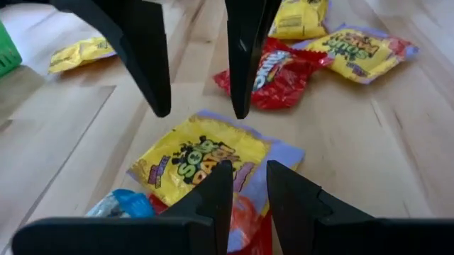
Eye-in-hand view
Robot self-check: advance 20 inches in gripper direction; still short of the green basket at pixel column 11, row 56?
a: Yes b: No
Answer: b
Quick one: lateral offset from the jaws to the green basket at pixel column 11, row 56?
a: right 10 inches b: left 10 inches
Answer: b
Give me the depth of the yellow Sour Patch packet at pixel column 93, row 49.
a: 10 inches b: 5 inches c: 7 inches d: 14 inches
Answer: a
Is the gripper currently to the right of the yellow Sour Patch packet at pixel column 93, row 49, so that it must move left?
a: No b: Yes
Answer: b
